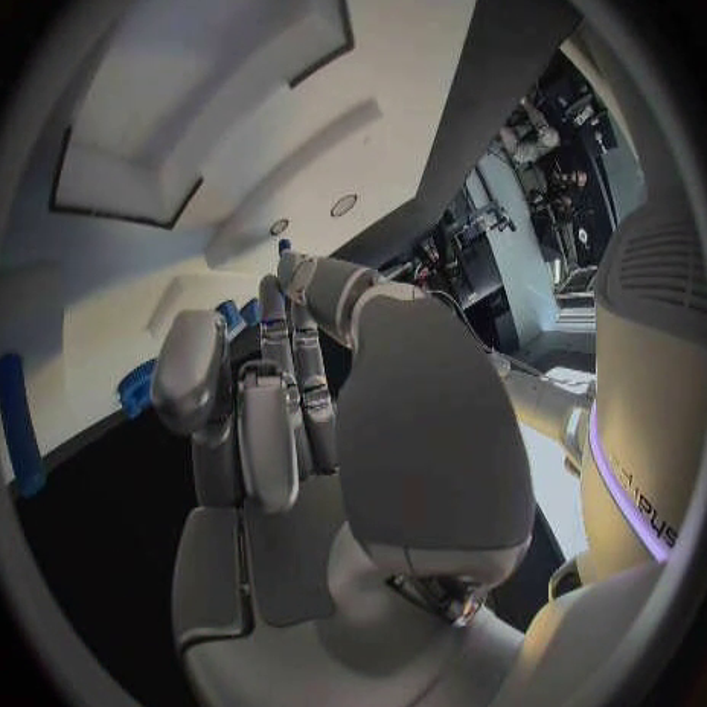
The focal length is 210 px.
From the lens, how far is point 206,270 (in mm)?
102

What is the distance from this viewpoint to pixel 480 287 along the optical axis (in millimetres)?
1286

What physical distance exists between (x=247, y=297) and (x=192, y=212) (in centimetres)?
11.9

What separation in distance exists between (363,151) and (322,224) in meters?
0.06

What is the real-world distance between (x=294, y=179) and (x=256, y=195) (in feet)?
0.06

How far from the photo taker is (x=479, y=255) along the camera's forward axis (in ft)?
4.11

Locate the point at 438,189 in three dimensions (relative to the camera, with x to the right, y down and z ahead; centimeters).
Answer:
(11.7, -18.0, 23.5)

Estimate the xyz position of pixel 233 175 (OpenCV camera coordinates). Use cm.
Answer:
(-4.7, -5.6, 6.1)

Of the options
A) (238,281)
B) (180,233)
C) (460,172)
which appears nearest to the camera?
(180,233)

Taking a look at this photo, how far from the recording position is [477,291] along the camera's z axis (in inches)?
51.20

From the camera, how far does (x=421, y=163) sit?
0.14 meters

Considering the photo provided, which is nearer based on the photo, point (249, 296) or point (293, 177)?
point (293, 177)

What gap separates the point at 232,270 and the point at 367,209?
124 millimetres

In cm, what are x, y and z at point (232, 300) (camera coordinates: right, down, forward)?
(-10.3, -3.6, 15.4)

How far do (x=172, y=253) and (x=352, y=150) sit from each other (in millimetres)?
99

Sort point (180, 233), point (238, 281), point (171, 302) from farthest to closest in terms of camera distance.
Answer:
point (238, 281), point (171, 302), point (180, 233)

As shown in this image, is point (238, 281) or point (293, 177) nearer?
point (293, 177)

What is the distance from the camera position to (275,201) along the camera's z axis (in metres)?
0.09

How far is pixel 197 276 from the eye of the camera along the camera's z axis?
0.10 metres

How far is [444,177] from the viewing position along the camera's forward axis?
203mm

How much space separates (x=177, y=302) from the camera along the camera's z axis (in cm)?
10.3

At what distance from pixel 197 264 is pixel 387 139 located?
4.82 inches

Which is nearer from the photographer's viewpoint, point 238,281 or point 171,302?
point 171,302
